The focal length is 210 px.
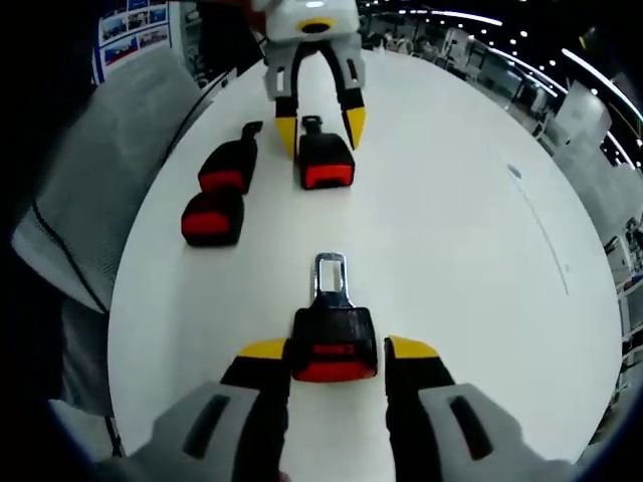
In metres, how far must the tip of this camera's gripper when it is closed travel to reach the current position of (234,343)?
0.070

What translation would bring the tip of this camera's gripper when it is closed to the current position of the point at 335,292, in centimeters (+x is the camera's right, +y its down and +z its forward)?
(0.1, -3.1, 1.3)

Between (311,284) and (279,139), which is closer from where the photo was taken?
(311,284)

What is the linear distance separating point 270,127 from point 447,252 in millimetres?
278

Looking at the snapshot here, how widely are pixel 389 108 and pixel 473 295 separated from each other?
0.351 m

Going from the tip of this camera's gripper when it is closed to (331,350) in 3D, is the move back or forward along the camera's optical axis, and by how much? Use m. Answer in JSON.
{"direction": "back", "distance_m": 0.021}

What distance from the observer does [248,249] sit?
0.543ft

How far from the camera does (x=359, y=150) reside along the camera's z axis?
0.243m

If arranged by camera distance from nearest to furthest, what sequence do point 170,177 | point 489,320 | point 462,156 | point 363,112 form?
point 489,320
point 363,112
point 170,177
point 462,156

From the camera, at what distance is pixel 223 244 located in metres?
0.157

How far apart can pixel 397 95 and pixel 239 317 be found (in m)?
0.519

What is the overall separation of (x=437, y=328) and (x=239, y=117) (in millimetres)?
387

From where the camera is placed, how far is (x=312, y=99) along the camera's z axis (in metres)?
0.326

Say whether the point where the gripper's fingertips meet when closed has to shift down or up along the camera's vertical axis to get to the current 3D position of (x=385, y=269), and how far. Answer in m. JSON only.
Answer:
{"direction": "up", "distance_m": 0.043}

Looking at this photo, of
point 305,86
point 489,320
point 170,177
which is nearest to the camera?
point 489,320

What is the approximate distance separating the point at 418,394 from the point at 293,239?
0.143 m

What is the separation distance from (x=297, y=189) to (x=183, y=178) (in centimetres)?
15.0

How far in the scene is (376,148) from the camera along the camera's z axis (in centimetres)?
24.9

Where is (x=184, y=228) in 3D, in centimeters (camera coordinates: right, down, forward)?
(-11.4, -1.4, 14.1)

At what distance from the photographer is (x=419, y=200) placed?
0.207m

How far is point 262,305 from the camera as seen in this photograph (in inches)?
5.66

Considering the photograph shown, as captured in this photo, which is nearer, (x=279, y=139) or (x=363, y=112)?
(x=363, y=112)

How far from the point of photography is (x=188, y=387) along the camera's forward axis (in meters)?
0.104

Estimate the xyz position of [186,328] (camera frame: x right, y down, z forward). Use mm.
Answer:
(-108, 64, 127)

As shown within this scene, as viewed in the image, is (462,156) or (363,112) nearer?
(363,112)

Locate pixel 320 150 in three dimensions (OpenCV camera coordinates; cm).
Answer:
(-0.7, -9.1, 18.8)

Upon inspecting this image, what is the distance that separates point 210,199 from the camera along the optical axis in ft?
0.484
